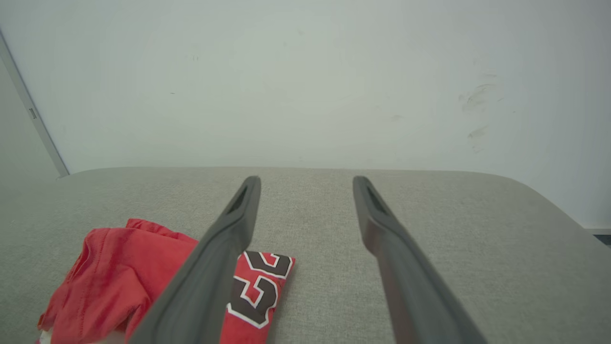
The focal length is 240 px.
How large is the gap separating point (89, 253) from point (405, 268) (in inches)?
11.30

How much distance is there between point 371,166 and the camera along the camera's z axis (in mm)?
693

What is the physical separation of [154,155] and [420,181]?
0.84 metres

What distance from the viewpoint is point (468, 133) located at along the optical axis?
605mm

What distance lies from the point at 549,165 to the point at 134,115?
1.24 metres

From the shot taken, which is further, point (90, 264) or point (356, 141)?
point (356, 141)

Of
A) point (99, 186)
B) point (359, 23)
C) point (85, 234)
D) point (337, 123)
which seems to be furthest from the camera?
point (337, 123)

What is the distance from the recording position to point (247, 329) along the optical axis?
0.18 m

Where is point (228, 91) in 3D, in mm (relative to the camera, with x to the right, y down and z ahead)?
(-219, -225, 677)

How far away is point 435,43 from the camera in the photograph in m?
0.54

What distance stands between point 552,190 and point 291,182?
0.74 metres

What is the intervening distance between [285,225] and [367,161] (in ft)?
1.42

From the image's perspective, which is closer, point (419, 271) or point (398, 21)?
point (419, 271)

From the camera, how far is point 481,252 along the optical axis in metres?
0.27

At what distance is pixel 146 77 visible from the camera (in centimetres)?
70.4

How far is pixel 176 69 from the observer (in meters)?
0.68

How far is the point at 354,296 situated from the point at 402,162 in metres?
0.52

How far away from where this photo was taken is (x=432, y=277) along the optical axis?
62mm

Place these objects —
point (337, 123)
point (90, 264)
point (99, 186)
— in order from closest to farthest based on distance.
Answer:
point (90, 264)
point (99, 186)
point (337, 123)

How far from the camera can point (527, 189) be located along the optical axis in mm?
403

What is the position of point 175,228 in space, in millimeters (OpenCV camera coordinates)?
(-185, 84, 335)

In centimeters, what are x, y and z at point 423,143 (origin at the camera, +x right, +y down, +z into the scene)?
(32.8, -7.2, 63.8)

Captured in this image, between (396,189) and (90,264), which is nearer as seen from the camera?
(90,264)
